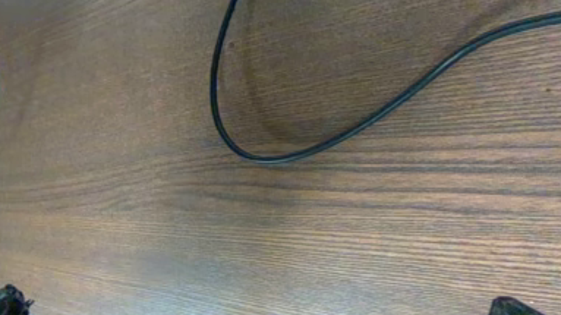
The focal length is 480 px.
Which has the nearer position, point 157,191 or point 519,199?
point 519,199

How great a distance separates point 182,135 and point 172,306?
0.129 m

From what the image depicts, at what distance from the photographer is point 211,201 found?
0.334 m

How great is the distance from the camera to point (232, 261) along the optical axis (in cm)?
32.0

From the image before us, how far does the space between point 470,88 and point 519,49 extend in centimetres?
2.6

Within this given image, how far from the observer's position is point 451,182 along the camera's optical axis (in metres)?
0.233

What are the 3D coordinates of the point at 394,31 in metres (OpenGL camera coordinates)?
(0.060, 0.067, -0.252)

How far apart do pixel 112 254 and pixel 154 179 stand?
0.088 m

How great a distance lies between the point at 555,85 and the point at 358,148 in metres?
0.098

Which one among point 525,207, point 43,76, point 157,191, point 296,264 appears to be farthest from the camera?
point 43,76

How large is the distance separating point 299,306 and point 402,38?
16.4cm

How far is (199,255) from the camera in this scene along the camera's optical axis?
0.340m

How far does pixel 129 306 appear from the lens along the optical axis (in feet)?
1.284

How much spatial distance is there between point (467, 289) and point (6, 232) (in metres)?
0.518

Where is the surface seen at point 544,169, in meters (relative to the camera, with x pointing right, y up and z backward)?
(0.113, -0.005, -0.209)

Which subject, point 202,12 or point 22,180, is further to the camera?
point 22,180

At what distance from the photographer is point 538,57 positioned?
0.210 meters

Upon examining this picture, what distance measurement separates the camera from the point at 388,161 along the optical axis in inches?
9.95

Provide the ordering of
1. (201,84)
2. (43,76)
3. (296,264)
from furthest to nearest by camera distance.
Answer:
(43,76)
(201,84)
(296,264)

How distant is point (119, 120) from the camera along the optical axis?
40.8cm

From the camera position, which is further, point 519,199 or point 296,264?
point 296,264

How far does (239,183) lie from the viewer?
1.044ft

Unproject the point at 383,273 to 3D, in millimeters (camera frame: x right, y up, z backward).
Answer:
(54, -61, -254)
